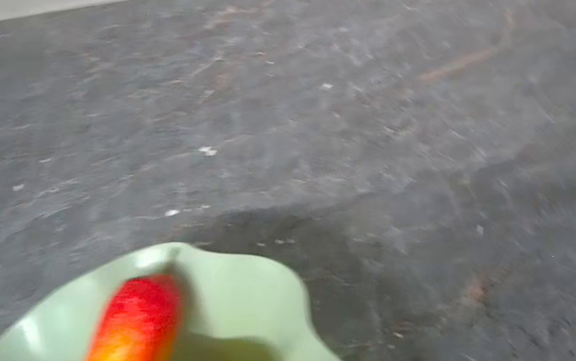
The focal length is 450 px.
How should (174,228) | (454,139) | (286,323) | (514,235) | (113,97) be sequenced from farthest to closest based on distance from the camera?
(113,97), (174,228), (454,139), (514,235), (286,323)

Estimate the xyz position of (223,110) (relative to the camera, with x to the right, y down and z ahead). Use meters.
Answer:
(-0.051, -0.059, 0.417)

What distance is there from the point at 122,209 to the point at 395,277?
222 millimetres

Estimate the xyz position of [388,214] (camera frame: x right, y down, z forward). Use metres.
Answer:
(0.071, 0.022, 0.312)

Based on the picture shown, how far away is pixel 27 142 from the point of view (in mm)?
476

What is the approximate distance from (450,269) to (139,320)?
17.2 centimetres

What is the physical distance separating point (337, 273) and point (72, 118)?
302 millimetres

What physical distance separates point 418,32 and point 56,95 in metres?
0.353

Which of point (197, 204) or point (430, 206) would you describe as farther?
point (197, 204)

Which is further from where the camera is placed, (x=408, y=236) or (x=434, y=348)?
(x=408, y=236)

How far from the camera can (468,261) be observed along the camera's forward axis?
27.5cm

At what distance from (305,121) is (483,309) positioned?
0.646 ft

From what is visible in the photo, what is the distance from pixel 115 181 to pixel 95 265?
0.217ft

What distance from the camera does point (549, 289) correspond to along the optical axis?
24.9 cm

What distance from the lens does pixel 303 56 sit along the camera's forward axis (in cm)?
42.0

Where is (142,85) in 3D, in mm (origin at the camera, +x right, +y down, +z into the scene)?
(-130, -87, 470)

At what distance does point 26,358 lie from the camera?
0.293 m

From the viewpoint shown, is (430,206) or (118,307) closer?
(118,307)

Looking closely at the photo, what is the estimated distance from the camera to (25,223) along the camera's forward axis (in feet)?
1.392

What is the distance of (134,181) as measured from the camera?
40.8 cm

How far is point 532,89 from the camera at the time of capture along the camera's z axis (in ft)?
1.033

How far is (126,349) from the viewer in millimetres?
252

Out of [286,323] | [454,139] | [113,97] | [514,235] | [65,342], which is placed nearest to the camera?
[286,323]
